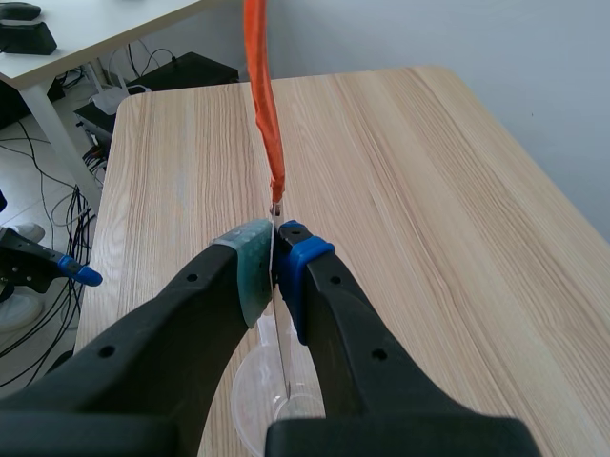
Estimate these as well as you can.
How far away from the viewer does point (587, 302) sit?
Answer: 0.390 m, roughly.
How far away from the viewer does point (423, 306) sit?
Answer: 0.388 m, roughly.
How far away from the viewer does point (484, 208) sit?
Answer: 0.474 m, roughly.
How far away from the viewer does point (210, 113) sit?
Answer: 0.598 m, roughly.
